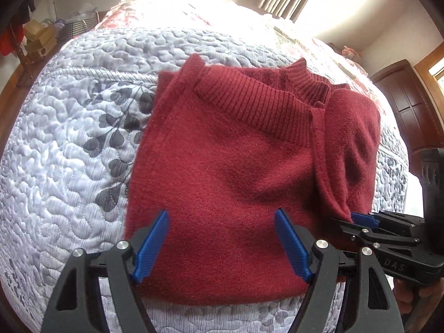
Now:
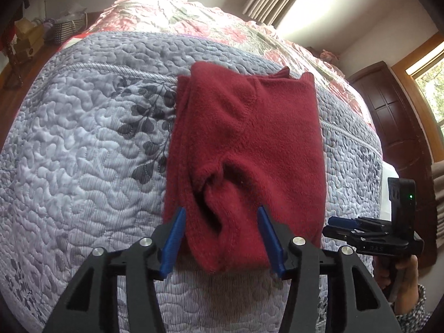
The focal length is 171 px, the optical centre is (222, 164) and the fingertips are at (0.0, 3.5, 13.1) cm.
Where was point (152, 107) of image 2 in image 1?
[124, 115]
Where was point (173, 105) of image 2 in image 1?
[151, 110]
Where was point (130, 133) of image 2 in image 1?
[97, 150]
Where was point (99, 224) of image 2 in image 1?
[64, 250]
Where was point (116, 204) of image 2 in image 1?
[79, 233]
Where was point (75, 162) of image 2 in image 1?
[45, 182]
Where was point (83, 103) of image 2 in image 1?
[58, 114]
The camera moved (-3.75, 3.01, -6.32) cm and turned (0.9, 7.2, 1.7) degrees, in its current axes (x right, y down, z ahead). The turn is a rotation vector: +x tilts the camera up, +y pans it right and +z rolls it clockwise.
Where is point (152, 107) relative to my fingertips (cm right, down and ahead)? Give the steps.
In image 1: (124, 115)
Lens distortion: too large to triangulate
Estimated depth ~ 21.9 cm
Right of the camera ~ -9.9 cm
Down from the camera ~ -8.2 cm
From the fingertips = (right, down, depth) - fingertips = (-9.9, -8.2, 21.9) - (0.0, 3.5, 13.1) = (-9.9, -11.7, 8.8) cm
If I closed now, would that point be between the fingertips? no
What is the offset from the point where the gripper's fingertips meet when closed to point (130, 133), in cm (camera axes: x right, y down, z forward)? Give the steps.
In image 1: (97, 150)
Lens distortion: too large to triangulate
Estimated depth ~ 19.5 cm
Right of the camera ~ -11.8 cm
Down from the camera ~ -4.0 cm
From the fingertips = (right, down, depth) - fingertips = (-11.8, -4.0, 19.5) - (0.0, 3.5, 13.1) = (-11.8, -7.5, 6.4) cm
If I closed now, would that point be between the fingertips? no
